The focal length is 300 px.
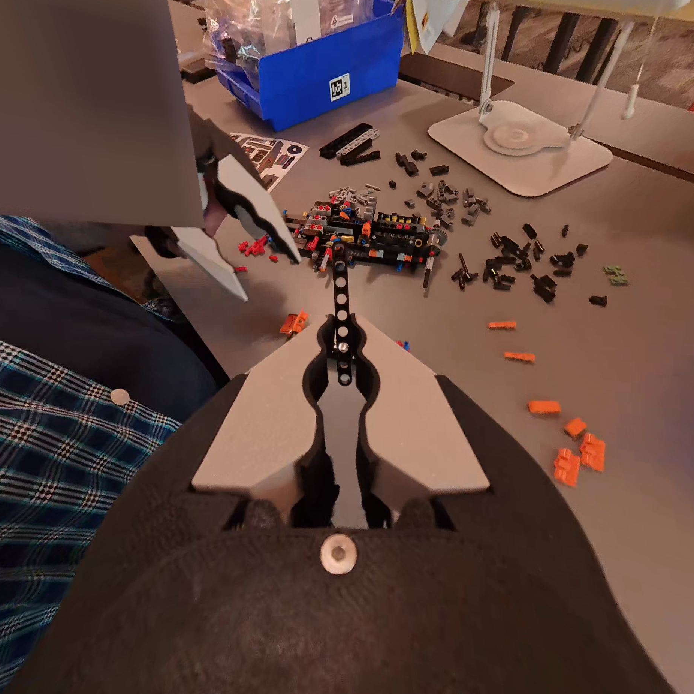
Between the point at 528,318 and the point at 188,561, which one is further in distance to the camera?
the point at 528,318

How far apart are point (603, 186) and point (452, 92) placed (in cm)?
33.5

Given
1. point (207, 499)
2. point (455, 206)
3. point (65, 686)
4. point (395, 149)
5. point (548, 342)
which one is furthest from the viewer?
point (395, 149)

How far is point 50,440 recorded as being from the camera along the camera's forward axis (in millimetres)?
161

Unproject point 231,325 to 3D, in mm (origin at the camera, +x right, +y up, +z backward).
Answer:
(-126, 24, -326)

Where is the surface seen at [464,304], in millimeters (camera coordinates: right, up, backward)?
(123, 46, -319)

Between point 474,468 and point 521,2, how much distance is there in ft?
1.616

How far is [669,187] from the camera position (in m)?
0.382

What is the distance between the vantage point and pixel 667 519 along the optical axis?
21.5 cm

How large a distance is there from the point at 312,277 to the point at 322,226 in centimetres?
6.1

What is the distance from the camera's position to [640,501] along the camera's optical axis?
22.1cm

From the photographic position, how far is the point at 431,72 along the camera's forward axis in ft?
1.956

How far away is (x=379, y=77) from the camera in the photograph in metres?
0.552

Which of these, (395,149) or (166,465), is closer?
(166,465)

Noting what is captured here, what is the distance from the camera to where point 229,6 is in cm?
47.2

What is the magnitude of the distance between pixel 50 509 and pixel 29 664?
0.558 feet

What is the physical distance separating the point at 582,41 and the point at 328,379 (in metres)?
3.565

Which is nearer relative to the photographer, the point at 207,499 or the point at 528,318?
the point at 207,499

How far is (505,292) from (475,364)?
95mm

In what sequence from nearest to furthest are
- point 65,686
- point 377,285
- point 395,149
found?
point 65,686 < point 377,285 < point 395,149

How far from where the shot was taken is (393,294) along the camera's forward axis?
332 millimetres

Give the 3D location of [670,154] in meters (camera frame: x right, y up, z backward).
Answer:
(0.437, 0.261, -0.414)

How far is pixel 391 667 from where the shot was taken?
39 millimetres
